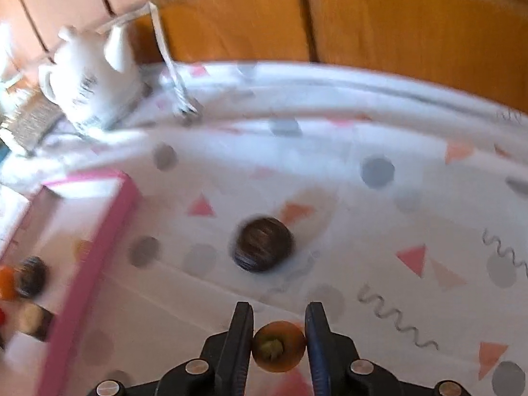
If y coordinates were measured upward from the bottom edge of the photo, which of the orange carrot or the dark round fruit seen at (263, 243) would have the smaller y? The orange carrot.
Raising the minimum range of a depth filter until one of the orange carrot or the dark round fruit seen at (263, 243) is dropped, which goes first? The orange carrot.
